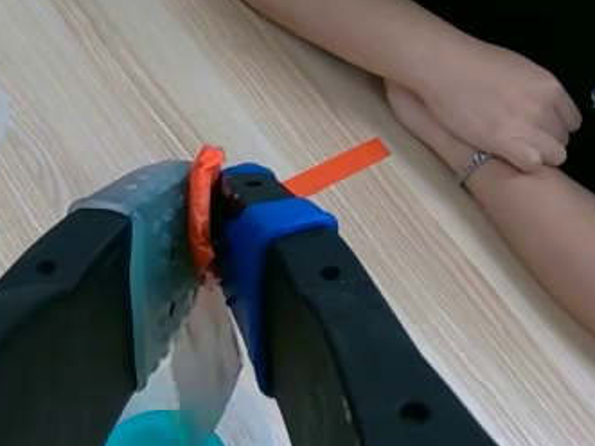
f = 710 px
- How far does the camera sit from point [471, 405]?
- The depth is 474 mm.
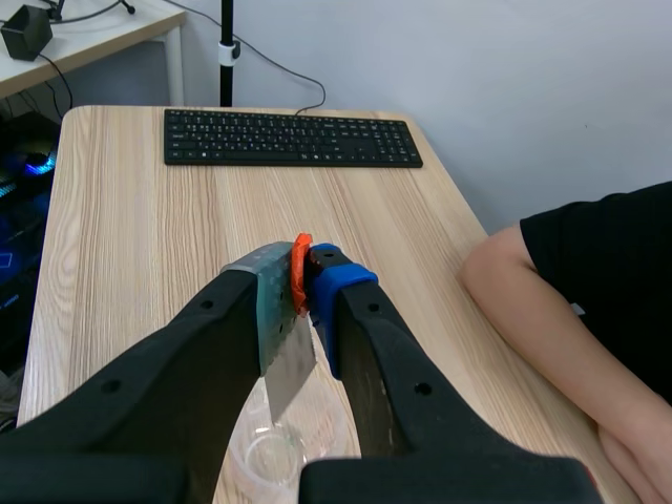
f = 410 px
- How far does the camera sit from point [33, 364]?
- The depth is 382 mm.
